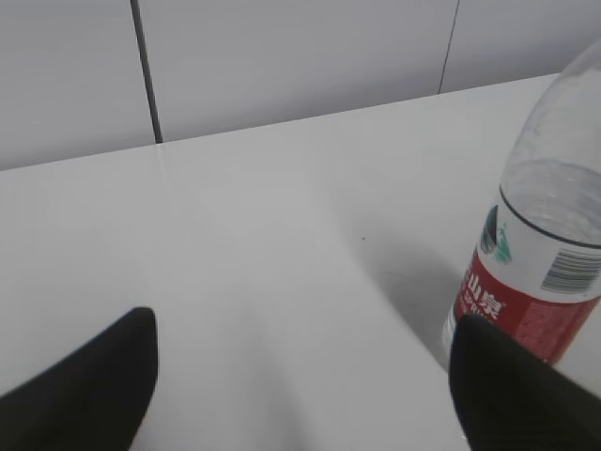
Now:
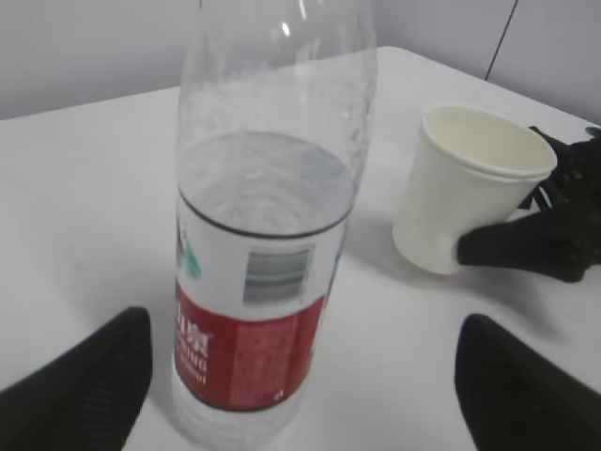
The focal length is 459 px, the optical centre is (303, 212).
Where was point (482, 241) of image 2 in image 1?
out of view
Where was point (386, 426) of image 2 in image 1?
out of view
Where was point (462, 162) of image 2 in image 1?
out of view
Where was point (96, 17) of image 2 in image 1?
[370, 60]
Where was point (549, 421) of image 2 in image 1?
on the gripper
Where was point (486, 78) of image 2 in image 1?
out of view
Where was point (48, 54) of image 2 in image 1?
[332, 91]
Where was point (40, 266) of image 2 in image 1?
[337, 254]
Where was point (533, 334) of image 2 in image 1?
out of view
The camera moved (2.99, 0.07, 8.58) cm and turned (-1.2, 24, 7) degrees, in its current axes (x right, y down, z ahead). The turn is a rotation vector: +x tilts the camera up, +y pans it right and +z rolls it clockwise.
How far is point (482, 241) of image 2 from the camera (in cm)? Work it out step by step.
In image 1: out of view, so can't triangulate
Estimated depth ≈ 30.4 cm
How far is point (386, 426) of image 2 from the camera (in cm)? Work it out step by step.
In image 1: out of view, so can't triangulate
Estimated depth ≈ 24.7 cm
